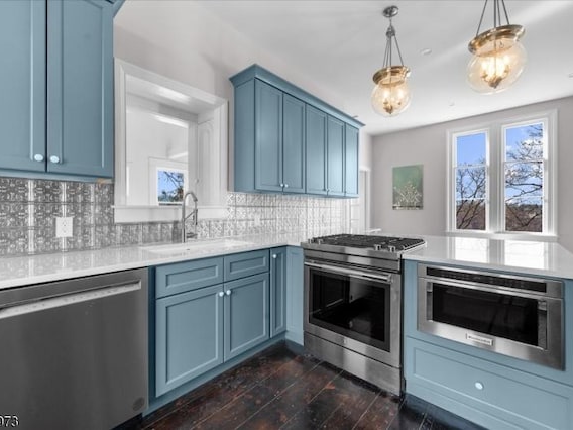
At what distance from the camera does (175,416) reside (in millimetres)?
1605

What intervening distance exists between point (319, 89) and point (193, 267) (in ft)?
11.0

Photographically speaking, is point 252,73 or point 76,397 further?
point 252,73

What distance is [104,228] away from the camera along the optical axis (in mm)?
1898

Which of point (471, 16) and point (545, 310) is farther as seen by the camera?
point (471, 16)

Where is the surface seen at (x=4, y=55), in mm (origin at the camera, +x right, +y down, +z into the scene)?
(-1311, -744, 1279)

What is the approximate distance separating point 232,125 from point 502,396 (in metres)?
2.82

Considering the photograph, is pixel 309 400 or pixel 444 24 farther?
pixel 444 24

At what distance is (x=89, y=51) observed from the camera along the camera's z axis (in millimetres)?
1531

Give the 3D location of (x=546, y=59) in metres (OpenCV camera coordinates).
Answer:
(3.11, -1.86, 3.29)

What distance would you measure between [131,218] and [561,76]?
17.9 ft

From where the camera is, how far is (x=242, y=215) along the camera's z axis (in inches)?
114

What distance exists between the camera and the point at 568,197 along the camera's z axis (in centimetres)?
438

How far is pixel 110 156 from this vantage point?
5.36 feet

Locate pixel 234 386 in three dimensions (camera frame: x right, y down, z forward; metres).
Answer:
(-0.35, 1.17, 1.88)

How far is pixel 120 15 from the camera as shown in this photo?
198 cm

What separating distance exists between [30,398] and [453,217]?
20.7ft

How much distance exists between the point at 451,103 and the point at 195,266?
16.3 feet

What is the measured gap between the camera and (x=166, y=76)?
2250mm

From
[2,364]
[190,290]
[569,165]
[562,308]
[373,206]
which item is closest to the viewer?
[2,364]

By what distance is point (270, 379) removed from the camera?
1960mm

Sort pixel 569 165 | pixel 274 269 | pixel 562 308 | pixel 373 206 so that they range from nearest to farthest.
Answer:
pixel 562 308, pixel 274 269, pixel 569 165, pixel 373 206

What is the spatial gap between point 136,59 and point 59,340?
6.33 ft
